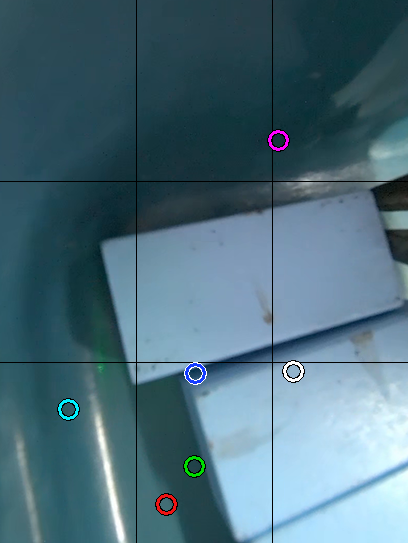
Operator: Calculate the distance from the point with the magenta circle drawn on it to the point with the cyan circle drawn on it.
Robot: 8.0 cm
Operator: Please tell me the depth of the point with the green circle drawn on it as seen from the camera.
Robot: 8.6 cm
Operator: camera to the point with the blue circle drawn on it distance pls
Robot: 7.5 cm
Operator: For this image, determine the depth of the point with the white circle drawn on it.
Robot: 7.7 cm
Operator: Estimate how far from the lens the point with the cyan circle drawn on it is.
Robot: 8.0 cm
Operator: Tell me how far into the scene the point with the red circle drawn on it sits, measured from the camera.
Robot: 8.4 cm
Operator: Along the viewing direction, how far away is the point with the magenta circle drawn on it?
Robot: 8.9 cm
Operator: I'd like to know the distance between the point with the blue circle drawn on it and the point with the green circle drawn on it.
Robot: 2.5 cm
